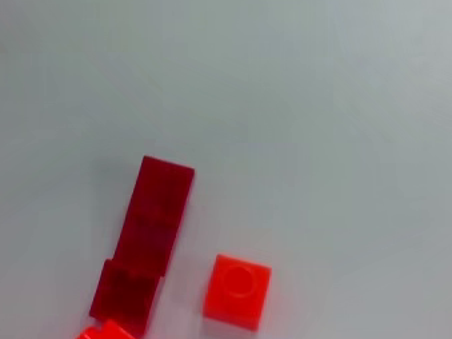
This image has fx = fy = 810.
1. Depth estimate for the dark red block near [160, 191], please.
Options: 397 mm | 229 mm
229 mm
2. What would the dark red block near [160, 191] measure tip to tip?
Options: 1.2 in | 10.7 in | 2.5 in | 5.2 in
1.2 in
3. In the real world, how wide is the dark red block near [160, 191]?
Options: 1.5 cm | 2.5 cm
1.5 cm
